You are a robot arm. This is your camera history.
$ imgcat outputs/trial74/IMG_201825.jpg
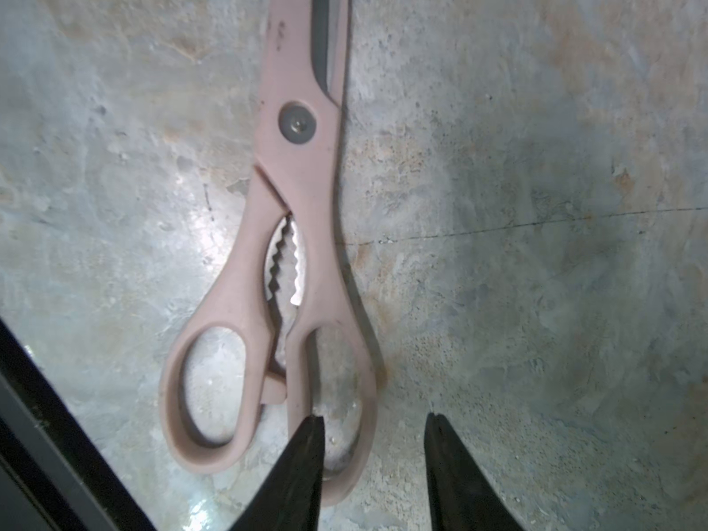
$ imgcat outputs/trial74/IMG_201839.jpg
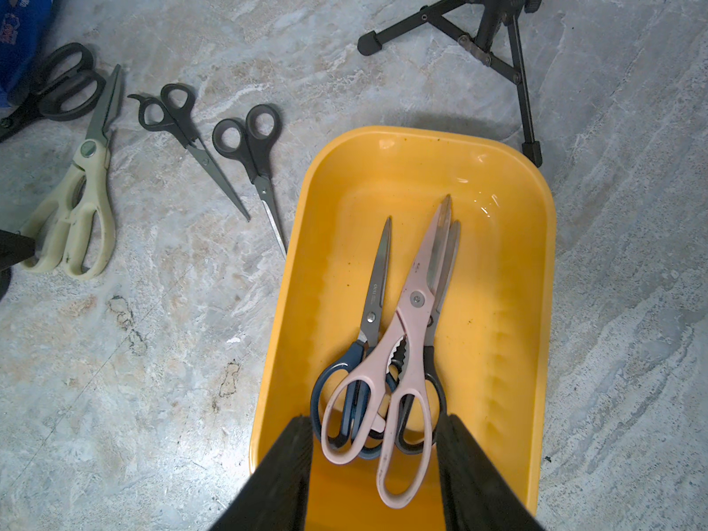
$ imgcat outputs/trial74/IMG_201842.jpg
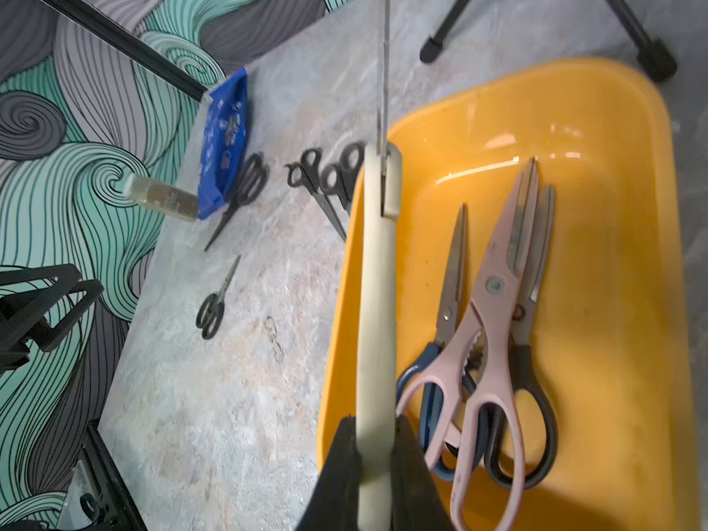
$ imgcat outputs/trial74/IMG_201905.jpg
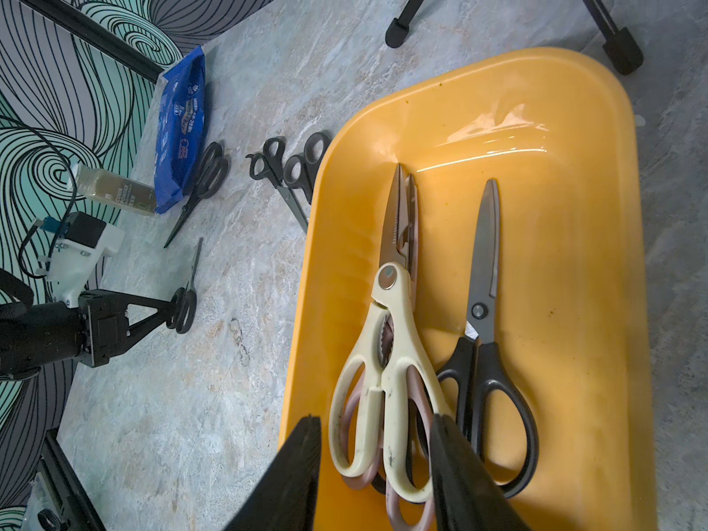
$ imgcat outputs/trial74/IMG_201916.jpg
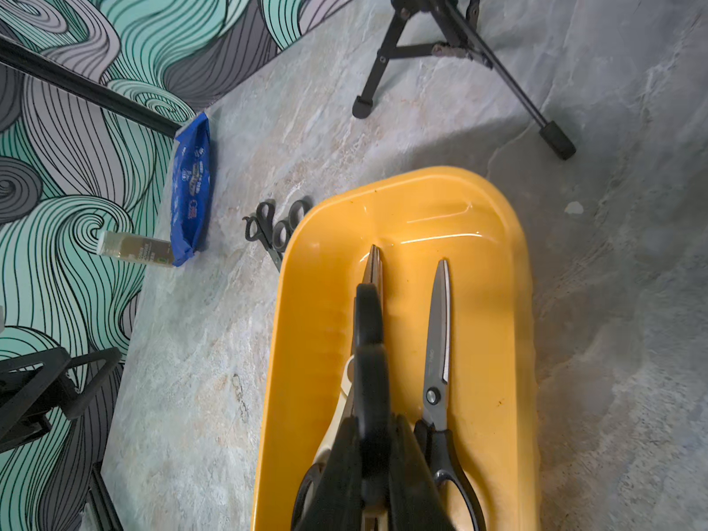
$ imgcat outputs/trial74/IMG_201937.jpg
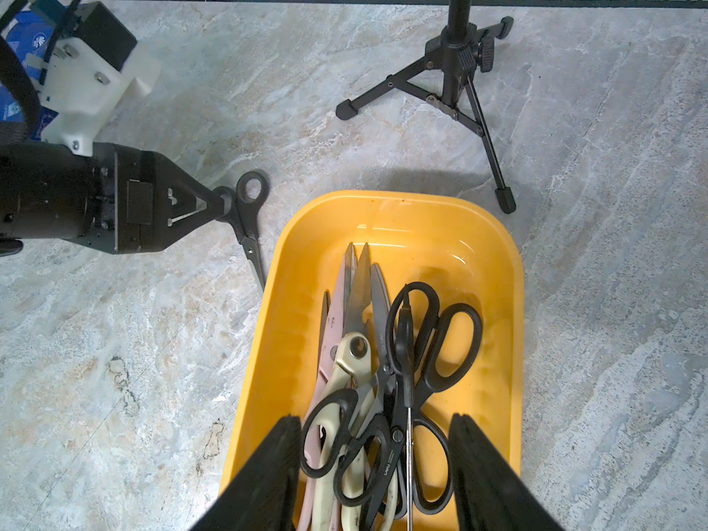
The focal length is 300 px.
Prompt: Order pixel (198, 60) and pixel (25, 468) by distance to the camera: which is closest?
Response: pixel (25, 468)

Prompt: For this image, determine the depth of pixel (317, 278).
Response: 25.7 cm

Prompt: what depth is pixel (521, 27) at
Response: 29.3 cm

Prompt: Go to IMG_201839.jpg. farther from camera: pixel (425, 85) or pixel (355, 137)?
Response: pixel (425, 85)

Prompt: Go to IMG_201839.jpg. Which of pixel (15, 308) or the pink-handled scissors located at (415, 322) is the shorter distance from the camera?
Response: the pink-handled scissors located at (415, 322)

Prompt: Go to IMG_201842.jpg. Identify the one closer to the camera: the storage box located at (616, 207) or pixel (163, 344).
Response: the storage box located at (616, 207)

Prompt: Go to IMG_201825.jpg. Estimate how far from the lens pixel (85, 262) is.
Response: 10.1 cm

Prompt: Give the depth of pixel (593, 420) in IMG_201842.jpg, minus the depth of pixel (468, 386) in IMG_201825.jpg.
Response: 3.0 cm

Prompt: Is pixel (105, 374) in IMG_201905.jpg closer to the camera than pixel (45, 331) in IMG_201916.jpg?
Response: yes

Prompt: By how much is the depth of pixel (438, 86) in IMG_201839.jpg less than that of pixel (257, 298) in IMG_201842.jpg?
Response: 10.2 cm

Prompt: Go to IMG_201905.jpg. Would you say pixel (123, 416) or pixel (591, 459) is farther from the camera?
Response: pixel (123, 416)

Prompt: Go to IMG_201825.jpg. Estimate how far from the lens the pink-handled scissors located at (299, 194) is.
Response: 9.9 cm

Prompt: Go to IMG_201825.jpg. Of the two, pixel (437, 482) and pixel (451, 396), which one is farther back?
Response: pixel (451, 396)

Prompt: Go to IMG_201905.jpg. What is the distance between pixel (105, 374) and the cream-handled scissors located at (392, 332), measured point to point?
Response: 54.9 cm

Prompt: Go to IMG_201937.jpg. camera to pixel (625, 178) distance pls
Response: 24.0 cm

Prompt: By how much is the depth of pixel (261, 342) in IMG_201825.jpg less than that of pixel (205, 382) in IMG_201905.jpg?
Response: 23.7 cm

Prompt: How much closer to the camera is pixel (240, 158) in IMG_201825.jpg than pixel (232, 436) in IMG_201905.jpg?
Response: 20.4 cm

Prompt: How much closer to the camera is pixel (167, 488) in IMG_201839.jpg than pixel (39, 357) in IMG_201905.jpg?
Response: 6.7 cm

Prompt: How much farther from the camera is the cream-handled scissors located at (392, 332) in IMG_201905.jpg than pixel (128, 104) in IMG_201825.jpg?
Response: 9.1 cm

